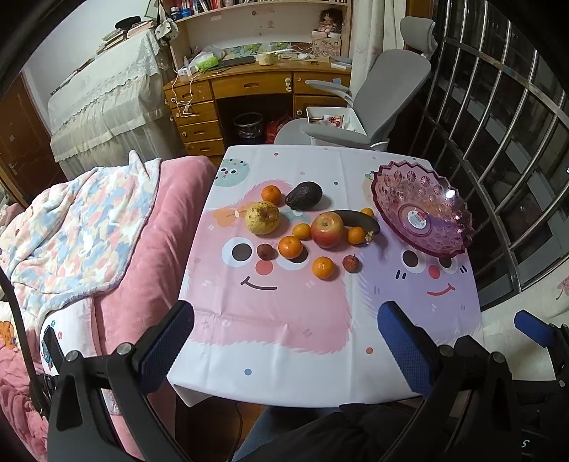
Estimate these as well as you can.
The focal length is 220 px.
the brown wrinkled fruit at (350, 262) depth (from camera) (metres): 0.39
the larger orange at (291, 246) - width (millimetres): 45
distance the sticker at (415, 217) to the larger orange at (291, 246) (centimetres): 32
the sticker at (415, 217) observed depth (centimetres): 46
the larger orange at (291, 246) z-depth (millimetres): 404
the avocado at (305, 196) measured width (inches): 3
